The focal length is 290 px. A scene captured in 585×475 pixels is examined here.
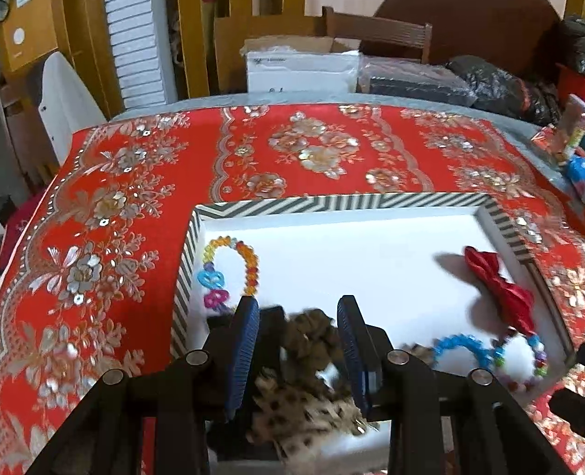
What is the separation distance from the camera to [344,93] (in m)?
0.60

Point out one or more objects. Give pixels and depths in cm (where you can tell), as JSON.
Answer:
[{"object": "white tray", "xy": [345, 202], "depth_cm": 26.8}, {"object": "brown scrunchie", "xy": [312, 336], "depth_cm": 19.4}, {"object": "orange bead bracelet", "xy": [247, 259]}, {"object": "red floral cloth", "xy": [113, 206], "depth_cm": 30.4}, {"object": "table", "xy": [306, 170], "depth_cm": 35.1}]

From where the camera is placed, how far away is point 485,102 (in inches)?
25.36

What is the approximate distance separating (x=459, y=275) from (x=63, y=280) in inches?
16.22

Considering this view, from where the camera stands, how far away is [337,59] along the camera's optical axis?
0.54 metres

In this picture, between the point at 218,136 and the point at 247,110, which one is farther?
the point at 247,110

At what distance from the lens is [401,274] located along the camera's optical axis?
24.9 centimetres

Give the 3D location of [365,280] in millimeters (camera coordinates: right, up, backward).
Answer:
(64, -38, -244)

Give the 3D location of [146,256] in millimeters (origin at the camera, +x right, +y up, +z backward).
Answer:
(-146, -20, -259)

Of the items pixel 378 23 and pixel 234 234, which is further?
pixel 378 23

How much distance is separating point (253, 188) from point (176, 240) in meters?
0.11

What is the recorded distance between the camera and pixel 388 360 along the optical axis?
0.07 metres

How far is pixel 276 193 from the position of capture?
0.32 metres

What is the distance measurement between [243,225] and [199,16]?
88.5cm

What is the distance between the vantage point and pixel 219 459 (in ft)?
0.44

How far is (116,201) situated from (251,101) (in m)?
0.32

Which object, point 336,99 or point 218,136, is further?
point 336,99

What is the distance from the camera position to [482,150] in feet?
1.39
